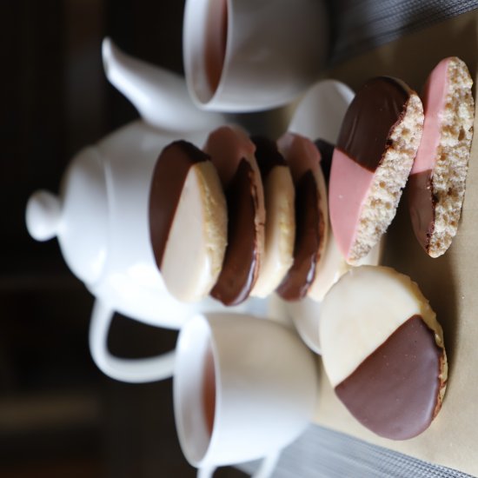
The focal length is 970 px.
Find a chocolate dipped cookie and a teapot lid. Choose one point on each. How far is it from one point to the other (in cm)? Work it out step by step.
Chocolate dipped cookie: pixel (383, 351), depth: about 43.2 cm
Teapot lid: pixel (76, 215), depth: about 54.3 cm
Offset across the image: about 16.7 cm
Depth offset = 54.3 - 43.2 = 11.1 cm
Total distance = sqrt(offset across the image^2 + depth offset^2) = sqrt(16.7^2 + 11.1^2) = 20.1 cm
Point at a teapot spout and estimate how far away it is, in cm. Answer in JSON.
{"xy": [156, 92], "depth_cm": 55.6}
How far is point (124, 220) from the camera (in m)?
0.539
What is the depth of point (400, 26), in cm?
47.4
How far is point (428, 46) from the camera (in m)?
0.455
